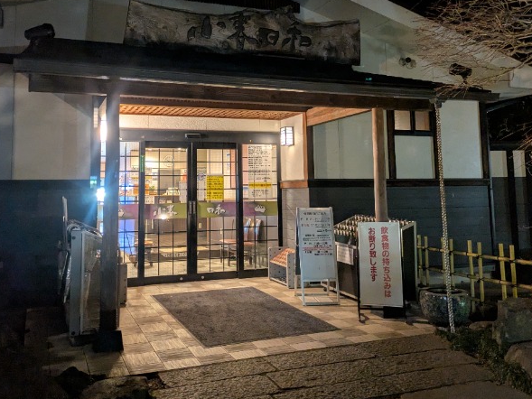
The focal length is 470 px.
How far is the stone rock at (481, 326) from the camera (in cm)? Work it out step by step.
Opposite edges: (468, 326), (493, 324)
Real span ≈ 31.6 cm
Span in pixels = √((493 − 468)² + (326 − 324)²) = 25 px
Depth = focal length × real span / span in pixels = 470 × 31.6 / 25 = 594.1 cm
